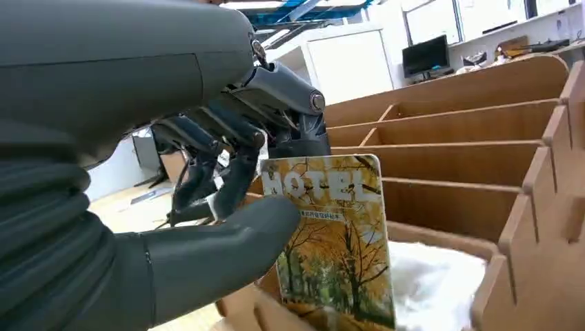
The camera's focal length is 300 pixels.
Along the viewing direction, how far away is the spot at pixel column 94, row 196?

142.1 cm

